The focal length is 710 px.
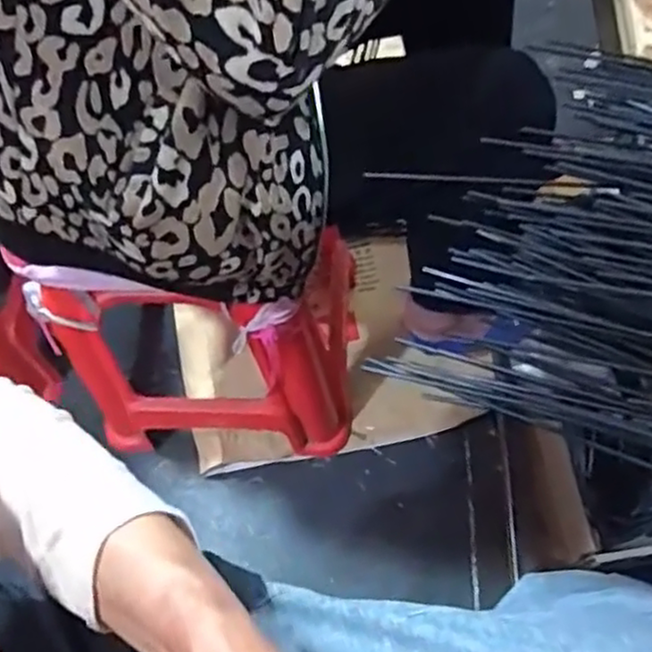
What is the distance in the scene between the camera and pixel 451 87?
63.2 centimetres

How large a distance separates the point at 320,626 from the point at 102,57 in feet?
1.394

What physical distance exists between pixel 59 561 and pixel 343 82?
1.643 feet

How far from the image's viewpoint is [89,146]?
1.946 ft

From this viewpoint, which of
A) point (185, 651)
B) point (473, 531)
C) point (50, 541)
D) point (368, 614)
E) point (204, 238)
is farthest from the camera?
point (473, 531)

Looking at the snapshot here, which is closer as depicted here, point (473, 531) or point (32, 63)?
point (32, 63)

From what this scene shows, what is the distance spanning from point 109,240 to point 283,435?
1.694 ft

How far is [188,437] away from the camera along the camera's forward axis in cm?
115.5

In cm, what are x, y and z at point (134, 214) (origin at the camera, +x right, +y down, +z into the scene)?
(-15.7, -8.6, 61.6)

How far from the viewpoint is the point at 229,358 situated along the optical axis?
119.6 cm

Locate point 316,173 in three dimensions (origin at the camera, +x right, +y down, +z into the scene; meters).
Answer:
(-0.007, -0.124, 0.637)

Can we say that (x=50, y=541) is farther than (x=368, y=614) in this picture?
No

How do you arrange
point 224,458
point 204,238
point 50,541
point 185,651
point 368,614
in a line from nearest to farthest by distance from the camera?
point 185,651
point 50,541
point 368,614
point 204,238
point 224,458

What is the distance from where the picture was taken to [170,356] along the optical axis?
1209 millimetres

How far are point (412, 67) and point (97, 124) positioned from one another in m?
0.265

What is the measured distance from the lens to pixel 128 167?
602 millimetres

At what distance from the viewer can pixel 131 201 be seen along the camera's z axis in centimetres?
60.9

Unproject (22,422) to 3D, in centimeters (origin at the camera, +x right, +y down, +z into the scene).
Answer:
(-14.9, 5.0, 35.5)

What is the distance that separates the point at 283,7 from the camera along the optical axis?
1.482ft

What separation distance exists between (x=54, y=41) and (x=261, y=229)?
20.4 centimetres

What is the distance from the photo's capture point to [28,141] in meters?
0.596

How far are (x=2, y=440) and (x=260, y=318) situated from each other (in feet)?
1.657
